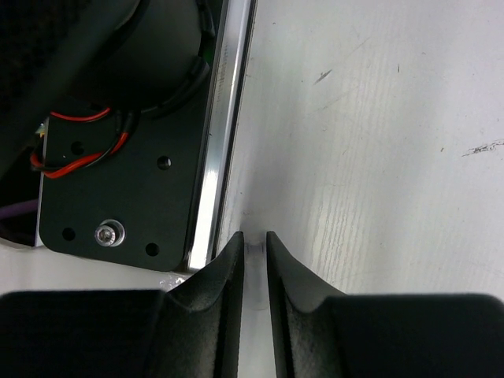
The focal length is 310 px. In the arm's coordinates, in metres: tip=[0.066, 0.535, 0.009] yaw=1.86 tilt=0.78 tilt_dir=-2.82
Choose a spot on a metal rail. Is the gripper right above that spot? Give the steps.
Metal rail: at (224, 142)
Where the gripper would land: (255, 230)
Gap right in the image ≈ -0.014 m
Gap up in the image ≈ 0.042 m
Image right, in the arm's axes = (cos(yaw), sin(yaw)) = (cos(1.86), sin(1.86)) = (-0.285, 0.958)
Image up, in the arm's axes = (-sin(yaw), cos(yaw)) = (-0.958, -0.285)
Move = gap right · image right + gap up · image up = -0.014 · (-0.285, 0.958) + 0.042 · (-0.958, -0.285) = (-0.036, -0.025) m
Goal = tip + move = (0.066, 0.535) + (-0.036, -0.025) = (0.030, 0.510) m
Length of the move = √((-0.036)² + (-0.025)²) = 0.044 m
Lined up (within 0.02 m)? 0.044 ≥ 0.02, so no
